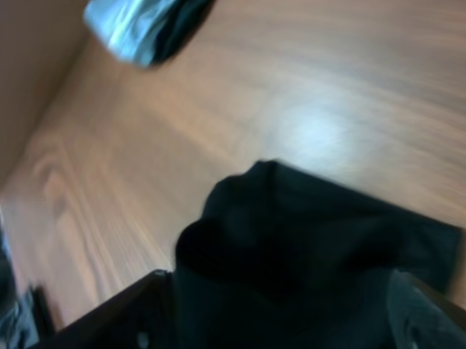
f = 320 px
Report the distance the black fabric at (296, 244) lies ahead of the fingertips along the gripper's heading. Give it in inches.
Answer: 6.1in
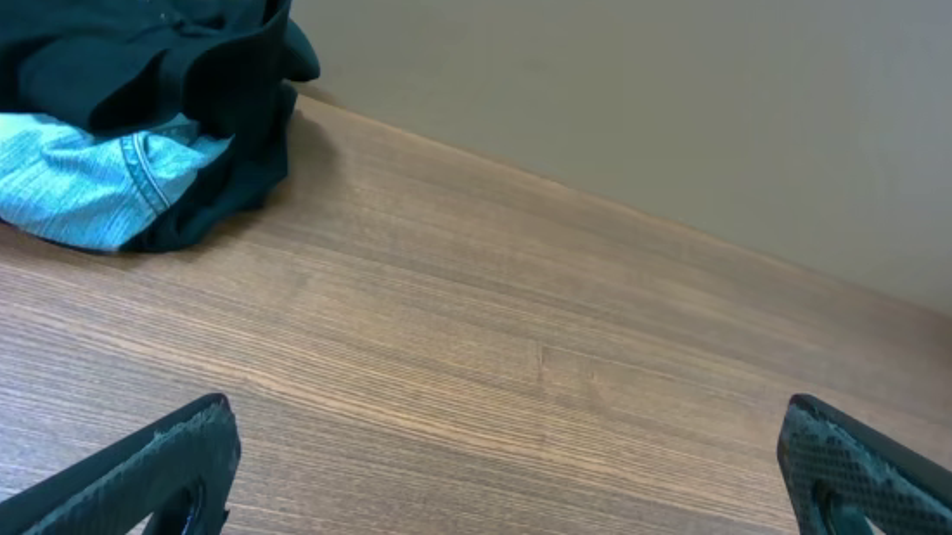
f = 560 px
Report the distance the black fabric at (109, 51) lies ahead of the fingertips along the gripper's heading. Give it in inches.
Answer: 10.6in
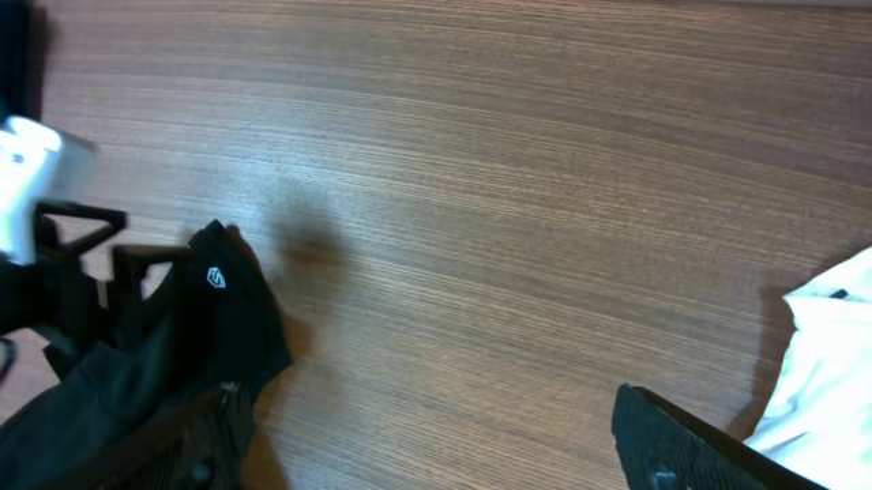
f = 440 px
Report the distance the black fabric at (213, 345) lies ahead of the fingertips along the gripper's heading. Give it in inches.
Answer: 9.2in
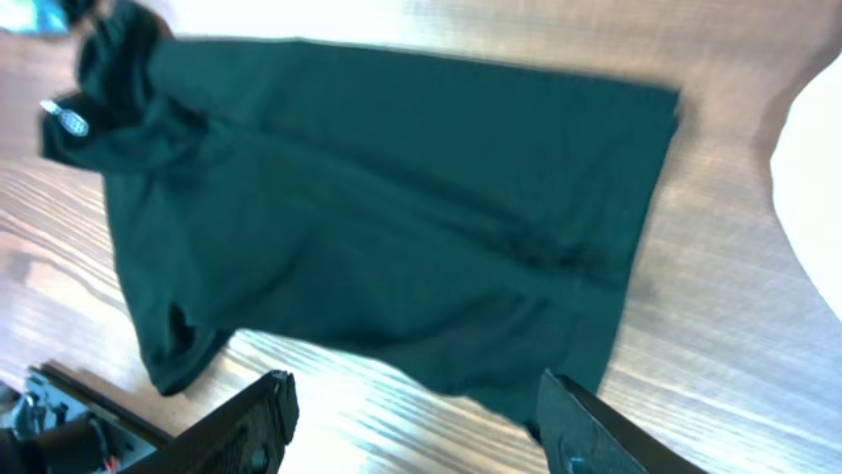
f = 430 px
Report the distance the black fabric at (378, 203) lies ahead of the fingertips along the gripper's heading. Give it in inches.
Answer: 10.7in
